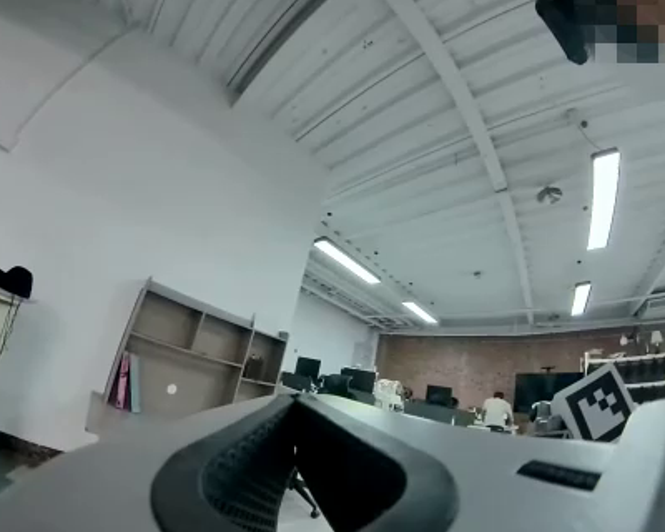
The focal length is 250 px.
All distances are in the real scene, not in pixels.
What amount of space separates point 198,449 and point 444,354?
6.269 metres

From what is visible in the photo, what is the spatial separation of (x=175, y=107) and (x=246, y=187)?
71.6 cm

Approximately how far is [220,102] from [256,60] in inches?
15.67

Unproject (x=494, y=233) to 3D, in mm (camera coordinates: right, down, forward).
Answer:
(1884, -379, 2726)

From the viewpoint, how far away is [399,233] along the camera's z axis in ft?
10.229

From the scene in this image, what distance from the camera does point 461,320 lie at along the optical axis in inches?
208.59

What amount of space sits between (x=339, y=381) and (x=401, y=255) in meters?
2.023

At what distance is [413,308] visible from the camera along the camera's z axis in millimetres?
4415

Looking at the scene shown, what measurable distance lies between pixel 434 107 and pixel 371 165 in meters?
0.760

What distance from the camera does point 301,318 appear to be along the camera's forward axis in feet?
15.149

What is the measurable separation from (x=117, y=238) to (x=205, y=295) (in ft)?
1.827

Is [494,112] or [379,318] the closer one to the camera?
[494,112]

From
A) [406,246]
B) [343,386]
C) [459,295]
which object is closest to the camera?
[343,386]

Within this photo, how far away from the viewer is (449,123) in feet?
5.597

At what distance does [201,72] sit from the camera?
1.421 meters

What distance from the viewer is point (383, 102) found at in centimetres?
165.4

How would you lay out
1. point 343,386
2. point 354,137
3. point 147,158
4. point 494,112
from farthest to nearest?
1. point 343,386
2. point 354,137
3. point 494,112
4. point 147,158

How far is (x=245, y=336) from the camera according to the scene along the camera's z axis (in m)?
1.360

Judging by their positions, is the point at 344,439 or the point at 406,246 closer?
the point at 344,439

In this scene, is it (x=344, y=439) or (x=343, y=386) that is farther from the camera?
(x=343, y=386)

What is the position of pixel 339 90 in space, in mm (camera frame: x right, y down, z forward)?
(88, -1259, 1613)

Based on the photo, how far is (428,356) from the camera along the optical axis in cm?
554.6

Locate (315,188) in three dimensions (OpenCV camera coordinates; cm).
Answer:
(-14.2, -67.5, 213.2)
